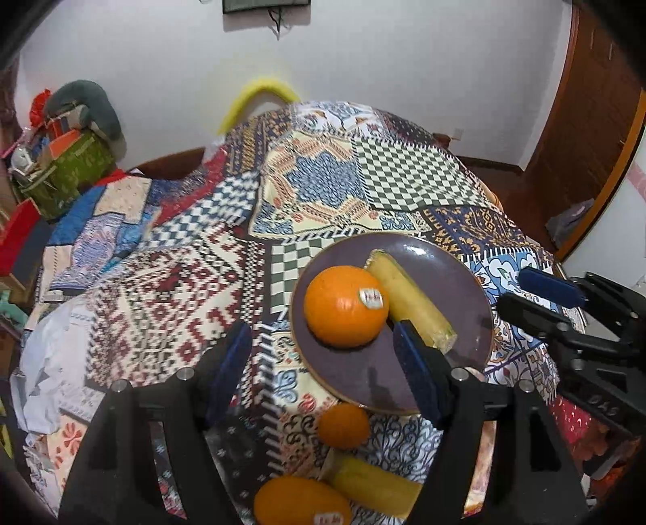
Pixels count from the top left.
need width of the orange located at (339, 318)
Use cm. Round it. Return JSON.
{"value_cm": 6}

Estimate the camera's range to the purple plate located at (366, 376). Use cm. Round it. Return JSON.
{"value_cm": 18}

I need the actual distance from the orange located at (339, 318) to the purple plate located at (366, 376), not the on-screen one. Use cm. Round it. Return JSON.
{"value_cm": 6}

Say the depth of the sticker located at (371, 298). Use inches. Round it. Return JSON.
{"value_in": 7}

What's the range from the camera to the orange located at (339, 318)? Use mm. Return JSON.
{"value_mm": 175}

